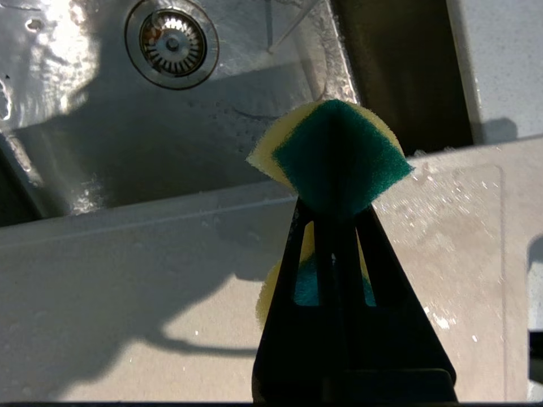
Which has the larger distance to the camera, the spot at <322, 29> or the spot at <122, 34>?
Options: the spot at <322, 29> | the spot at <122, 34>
the spot at <322, 29>
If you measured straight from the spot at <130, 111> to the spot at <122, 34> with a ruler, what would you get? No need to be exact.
4 in
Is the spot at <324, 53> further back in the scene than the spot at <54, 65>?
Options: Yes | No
Yes
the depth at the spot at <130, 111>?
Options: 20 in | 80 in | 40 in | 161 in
20 in
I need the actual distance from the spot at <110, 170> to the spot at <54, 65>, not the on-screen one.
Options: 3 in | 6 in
6 in
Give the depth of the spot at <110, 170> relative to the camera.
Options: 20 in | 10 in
20 in
